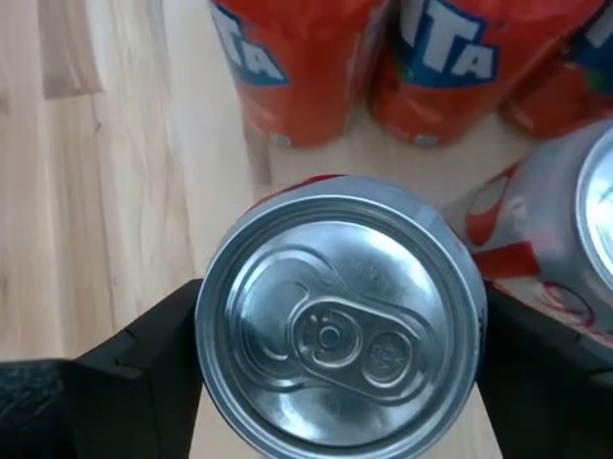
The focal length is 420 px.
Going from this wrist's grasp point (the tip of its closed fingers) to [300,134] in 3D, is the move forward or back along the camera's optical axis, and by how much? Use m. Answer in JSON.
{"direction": "forward", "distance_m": 0.092}

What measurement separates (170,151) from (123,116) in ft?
0.124

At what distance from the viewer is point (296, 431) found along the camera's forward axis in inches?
3.08

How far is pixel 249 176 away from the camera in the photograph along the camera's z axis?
0.240 meters

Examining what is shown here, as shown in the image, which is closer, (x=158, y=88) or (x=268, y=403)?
(x=268, y=403)

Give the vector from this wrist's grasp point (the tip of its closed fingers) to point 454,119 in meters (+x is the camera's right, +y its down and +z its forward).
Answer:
(0.058, -0.070, 0.078)

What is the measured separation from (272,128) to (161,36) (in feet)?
0.390

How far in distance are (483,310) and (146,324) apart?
6.4 cm

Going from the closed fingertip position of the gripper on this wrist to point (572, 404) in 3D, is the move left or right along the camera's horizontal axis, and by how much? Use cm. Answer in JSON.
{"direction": "right", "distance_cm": 3.4}

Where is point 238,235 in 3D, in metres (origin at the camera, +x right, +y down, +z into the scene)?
(-0.013, 0.001, 0.080)

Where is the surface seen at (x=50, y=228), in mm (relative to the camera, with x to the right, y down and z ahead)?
(-147, 0, 231)

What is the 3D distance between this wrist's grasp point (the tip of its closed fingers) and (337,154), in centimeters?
13.9

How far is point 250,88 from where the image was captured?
0.541 feet

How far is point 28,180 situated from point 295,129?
0.543 feet

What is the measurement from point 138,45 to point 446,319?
10.11 inches

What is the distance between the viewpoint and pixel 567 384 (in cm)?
6.7

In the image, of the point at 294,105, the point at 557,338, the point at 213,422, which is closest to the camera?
the point at 557,338

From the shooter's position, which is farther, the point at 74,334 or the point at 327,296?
the point at 74,334

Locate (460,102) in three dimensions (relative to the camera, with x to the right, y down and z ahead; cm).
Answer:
(6.4, -5.3, 17.0)

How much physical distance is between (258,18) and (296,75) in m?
0.029

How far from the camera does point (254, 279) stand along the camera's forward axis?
81 mm

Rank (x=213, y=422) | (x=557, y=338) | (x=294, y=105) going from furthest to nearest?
(x=213, y=422) > (x=294, y=105) > (x=557, y=338)

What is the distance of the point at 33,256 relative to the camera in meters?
0.228

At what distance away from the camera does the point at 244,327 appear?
0.263ft

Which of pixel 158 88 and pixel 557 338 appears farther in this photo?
pixel 158 88

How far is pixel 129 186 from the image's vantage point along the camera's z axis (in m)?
0.238

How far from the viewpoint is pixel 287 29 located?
0.123m
